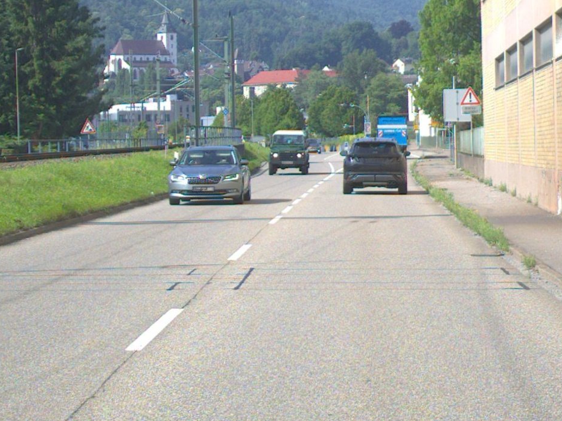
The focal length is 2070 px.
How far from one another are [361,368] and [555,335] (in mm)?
2887

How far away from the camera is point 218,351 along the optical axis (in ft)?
51.2

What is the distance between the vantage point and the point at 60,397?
42.4 feet

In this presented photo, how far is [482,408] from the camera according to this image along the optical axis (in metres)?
12.3

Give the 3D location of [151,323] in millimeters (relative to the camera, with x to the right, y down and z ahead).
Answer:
(-1119, 969, 17909)

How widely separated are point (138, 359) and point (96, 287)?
24.2 ft

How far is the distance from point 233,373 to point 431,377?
135 centimetres

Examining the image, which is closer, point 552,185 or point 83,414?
point 83,414

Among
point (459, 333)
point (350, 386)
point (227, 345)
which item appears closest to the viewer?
point (350, 386)

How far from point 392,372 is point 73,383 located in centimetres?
221

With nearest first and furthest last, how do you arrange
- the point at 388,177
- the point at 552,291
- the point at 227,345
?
the point at 227,345 → the point at 552,291 → the point at 388,177

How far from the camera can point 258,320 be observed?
1817 cm

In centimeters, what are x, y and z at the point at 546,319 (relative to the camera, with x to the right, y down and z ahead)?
(236, 97, 1839)

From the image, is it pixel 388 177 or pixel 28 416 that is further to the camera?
pixel 388 177

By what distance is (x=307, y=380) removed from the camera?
13.7 meters

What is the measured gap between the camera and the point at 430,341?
1624cm

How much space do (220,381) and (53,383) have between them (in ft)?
3.58

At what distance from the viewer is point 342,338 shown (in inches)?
651

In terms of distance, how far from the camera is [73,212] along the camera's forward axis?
3773cm

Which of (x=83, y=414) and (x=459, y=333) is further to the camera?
(x=459, y=333)

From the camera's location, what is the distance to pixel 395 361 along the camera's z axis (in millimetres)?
14864

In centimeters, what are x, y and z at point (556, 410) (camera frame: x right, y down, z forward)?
(162, 117, 1217)

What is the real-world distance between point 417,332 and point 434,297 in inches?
138
